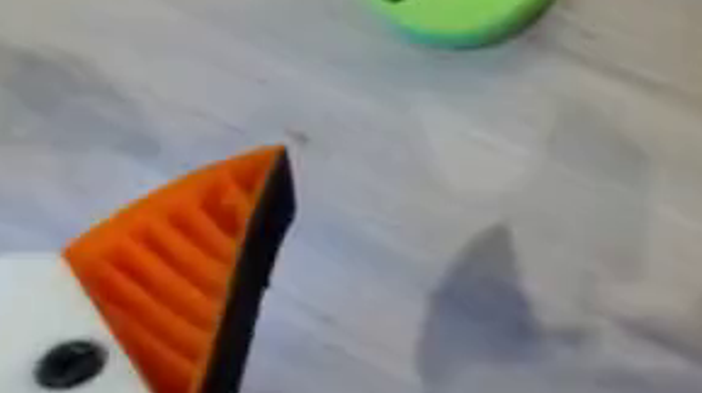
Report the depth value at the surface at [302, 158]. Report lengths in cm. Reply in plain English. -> 38.8 cm or so.
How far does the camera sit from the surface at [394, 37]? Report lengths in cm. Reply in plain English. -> Estimated at 38.0 cm.
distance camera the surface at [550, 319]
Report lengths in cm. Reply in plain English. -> It's 35.1 cm away.
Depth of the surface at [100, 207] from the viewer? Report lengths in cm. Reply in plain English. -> It's roughly 41.4 cm from the lens.
